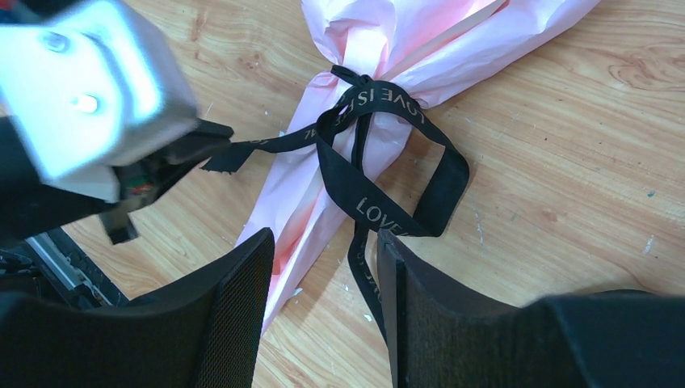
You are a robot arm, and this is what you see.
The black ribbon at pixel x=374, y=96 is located 9.6 centimeters from the end effector's fingertips.
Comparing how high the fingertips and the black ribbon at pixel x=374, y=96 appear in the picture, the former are lower.
